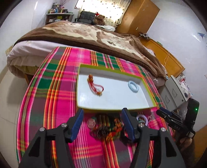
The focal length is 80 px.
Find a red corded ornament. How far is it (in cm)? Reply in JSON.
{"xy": [95, 85], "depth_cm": 24.2}
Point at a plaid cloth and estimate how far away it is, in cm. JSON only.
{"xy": [54, 90], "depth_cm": 18.1}
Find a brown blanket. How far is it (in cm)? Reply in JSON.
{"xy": [90, 33], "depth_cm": 81.8}
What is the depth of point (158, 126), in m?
0.234
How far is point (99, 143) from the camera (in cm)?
14.6
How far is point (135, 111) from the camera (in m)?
0.233
